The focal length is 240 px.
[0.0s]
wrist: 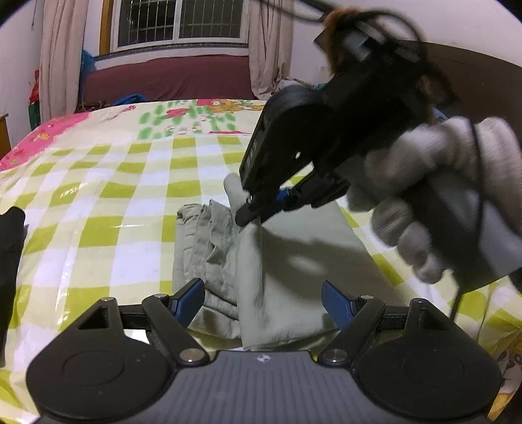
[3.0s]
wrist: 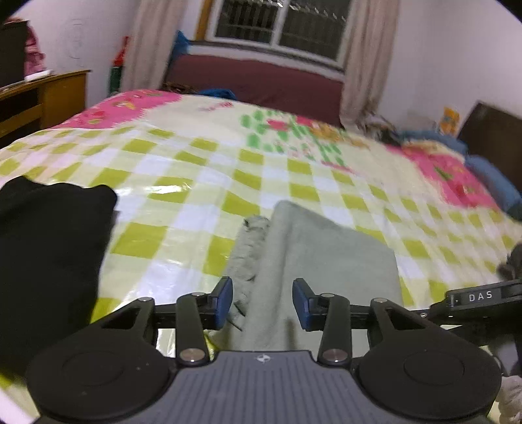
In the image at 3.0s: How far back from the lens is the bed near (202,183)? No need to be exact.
Roughly 0.36 m.

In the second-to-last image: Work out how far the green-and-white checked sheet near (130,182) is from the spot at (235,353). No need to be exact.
Roughly 0.40 m.

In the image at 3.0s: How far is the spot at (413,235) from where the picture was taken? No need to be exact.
Roughly 0.43 m.

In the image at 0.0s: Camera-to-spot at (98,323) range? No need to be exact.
Roughly 0.07 m.

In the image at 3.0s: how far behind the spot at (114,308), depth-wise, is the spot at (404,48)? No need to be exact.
Roughly 1.39 m.

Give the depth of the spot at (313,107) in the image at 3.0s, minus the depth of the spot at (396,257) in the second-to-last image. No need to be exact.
1.59 m.

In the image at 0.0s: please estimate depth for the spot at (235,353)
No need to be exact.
Roughly 0.06 m.

